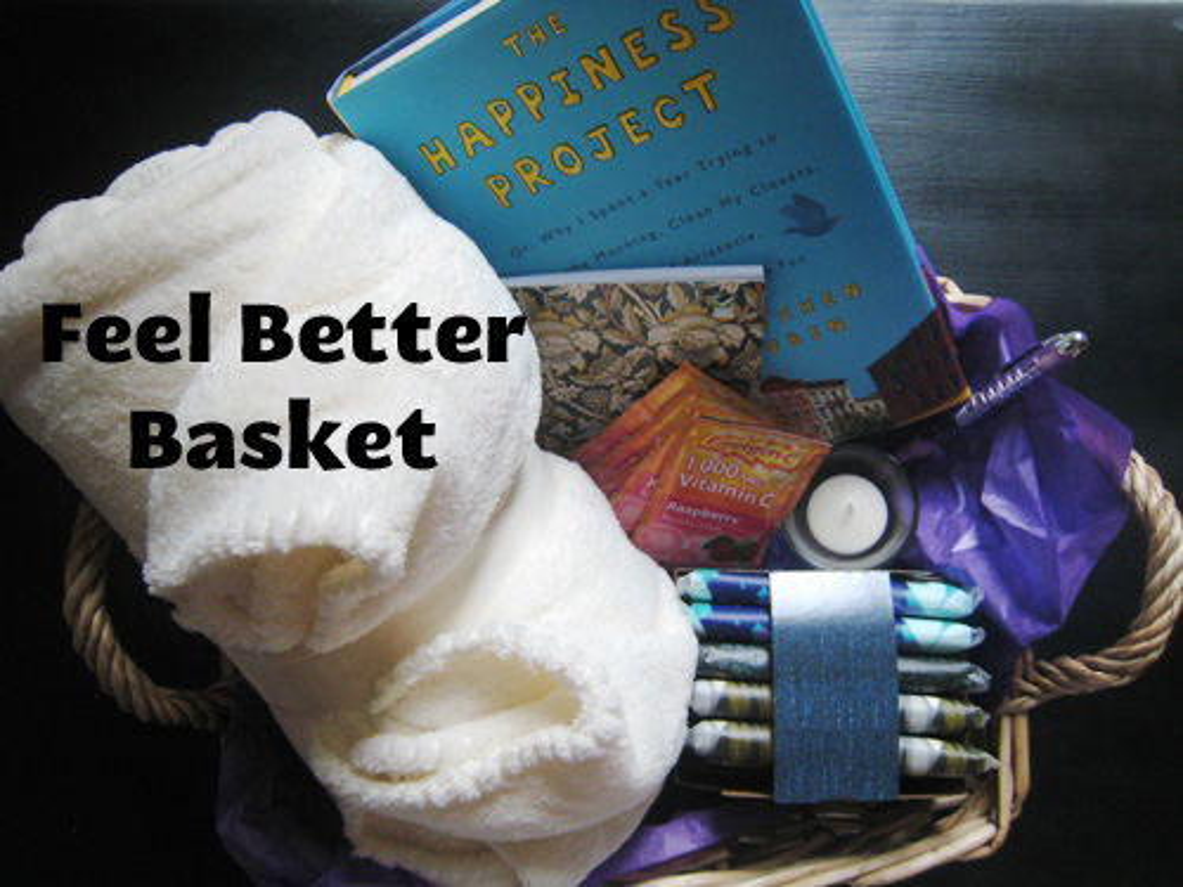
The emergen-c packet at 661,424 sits 60.7cm from the camera.
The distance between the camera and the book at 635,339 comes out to 59.9cm.
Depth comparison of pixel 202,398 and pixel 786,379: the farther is pixel 786,379.
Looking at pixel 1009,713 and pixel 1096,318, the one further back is pixel 1096,318.
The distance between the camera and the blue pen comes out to 57.1cm.
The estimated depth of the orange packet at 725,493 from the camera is 60.4cm.
